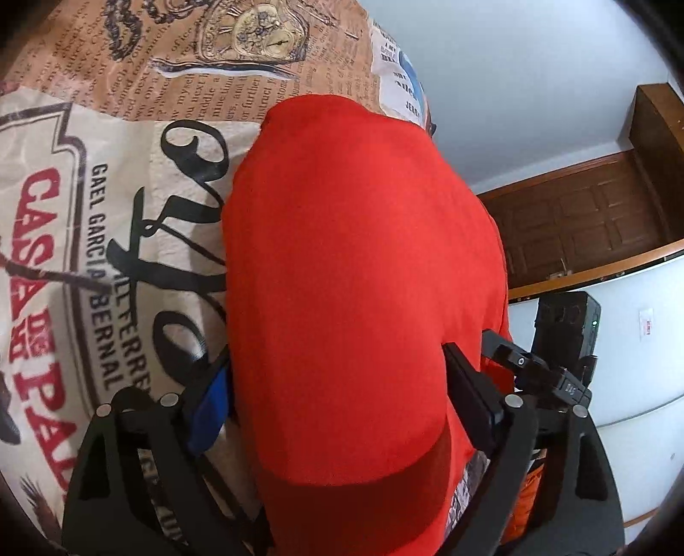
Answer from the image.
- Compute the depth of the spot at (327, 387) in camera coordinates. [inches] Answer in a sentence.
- Along the camera's viewing axis, the spot at (327, 387) is 2.7 inches out.
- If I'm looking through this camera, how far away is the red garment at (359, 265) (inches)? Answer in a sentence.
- The camera sees the red garment at (359, 265) at a depth of 3.0 inches.
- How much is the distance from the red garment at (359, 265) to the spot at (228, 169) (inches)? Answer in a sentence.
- A string stretched from the red garment at (359, 265) to the spot at (228, 169) would measure 5.0 inches.
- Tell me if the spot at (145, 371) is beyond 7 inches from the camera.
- nope
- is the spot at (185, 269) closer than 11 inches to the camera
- yep
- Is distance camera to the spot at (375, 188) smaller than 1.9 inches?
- nope
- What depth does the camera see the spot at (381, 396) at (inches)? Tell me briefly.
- The spot at (381, 396) sits 2.8 inches from the camera.
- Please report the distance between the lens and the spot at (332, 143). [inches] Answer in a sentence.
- Measured from the camera, the spot at (332, 143) is 3.2 inches away.
